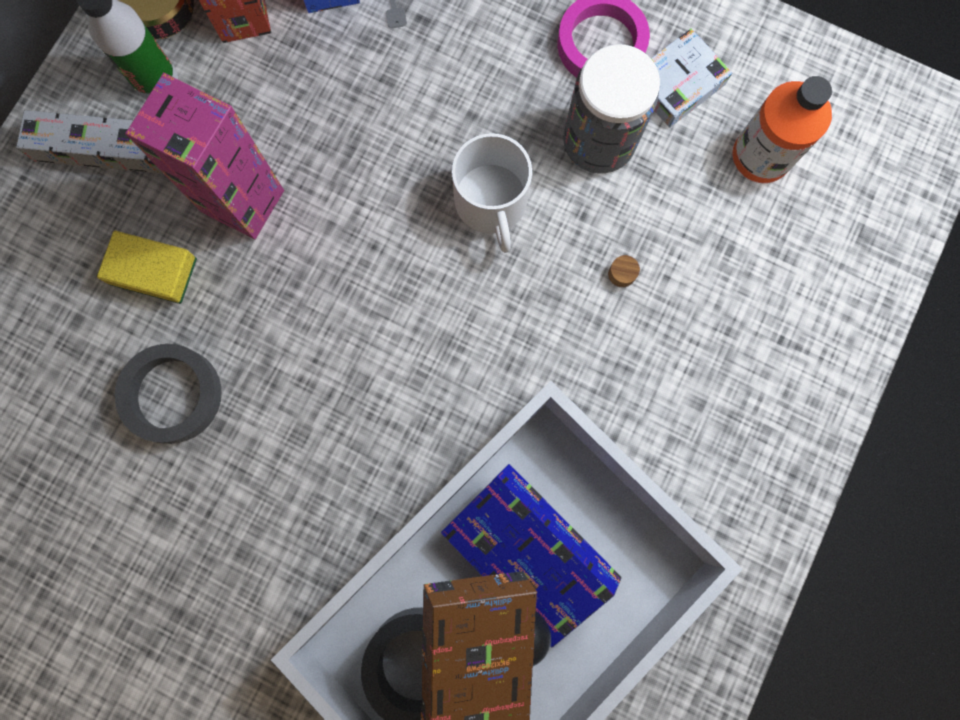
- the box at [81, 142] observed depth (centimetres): 87.7
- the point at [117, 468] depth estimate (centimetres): 85.5
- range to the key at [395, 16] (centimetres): 94.3
